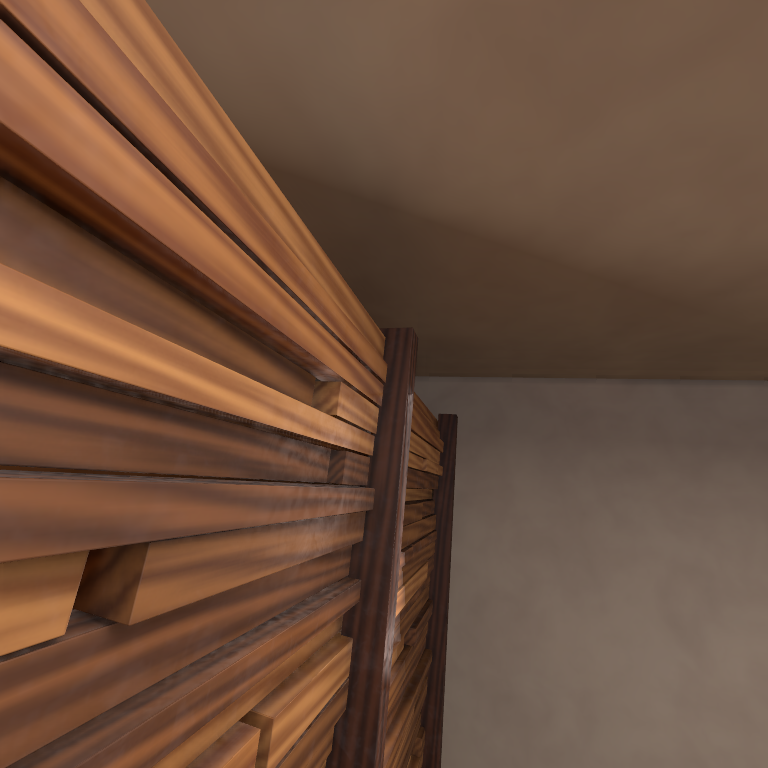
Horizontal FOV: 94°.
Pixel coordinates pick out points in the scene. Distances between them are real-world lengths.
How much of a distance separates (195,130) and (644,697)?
2978 millimetres

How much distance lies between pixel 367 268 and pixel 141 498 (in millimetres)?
1253

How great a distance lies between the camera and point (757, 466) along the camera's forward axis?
6.735 feet

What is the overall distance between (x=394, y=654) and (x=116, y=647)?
1.396 meters

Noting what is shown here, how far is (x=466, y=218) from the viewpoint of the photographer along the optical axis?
1118 millimetres

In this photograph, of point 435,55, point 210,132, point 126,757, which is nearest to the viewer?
point 126,757

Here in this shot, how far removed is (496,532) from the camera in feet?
7.693

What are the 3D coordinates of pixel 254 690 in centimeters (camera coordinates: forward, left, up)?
(60.0, 21.9, -51.8)

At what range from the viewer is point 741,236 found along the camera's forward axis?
1.074 m

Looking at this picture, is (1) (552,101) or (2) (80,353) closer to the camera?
(2) (80,353)

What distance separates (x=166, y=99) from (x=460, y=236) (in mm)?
977

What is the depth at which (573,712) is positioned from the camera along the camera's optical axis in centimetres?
198.4

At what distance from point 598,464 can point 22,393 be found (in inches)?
104.50

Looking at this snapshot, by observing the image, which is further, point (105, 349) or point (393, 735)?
point (393, 735)

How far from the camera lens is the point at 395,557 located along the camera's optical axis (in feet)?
3.155

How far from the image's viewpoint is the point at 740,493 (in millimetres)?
2041

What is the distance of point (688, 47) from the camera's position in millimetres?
650

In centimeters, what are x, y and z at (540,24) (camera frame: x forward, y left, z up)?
(64.0, -28.2, 64.8)

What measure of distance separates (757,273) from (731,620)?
73.75 inches

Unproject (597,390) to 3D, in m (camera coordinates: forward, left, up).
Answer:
(2.408, -1.448, -0.044)

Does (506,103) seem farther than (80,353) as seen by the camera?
Yes

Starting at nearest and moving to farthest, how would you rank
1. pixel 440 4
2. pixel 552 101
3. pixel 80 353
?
1. pixel 80 353
2. pixel 440 4
3. pixel 552 101

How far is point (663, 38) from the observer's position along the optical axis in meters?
0.642
